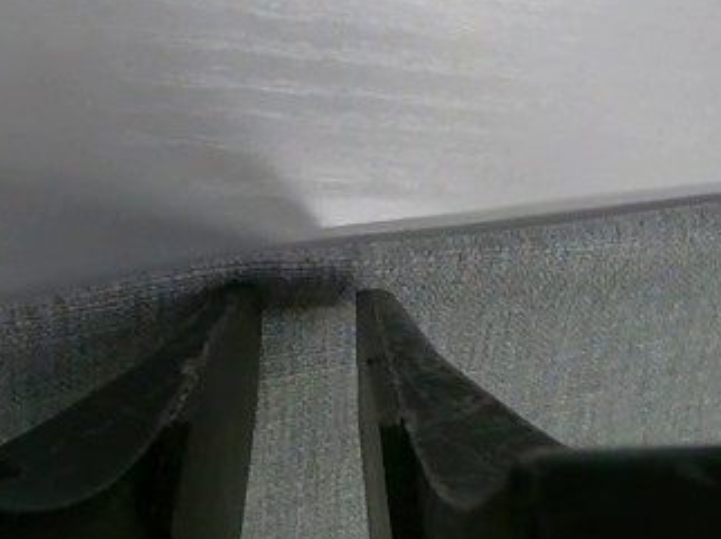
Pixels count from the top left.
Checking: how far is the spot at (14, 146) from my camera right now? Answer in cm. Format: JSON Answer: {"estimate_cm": 12}
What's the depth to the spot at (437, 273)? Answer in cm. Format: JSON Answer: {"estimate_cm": 16}
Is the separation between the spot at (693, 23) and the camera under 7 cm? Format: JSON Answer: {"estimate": false}
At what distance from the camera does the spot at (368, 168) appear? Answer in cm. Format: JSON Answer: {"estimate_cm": 15}
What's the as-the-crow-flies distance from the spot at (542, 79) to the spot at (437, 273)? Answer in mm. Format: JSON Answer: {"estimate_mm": 40}
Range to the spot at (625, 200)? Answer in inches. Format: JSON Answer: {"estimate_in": 7}
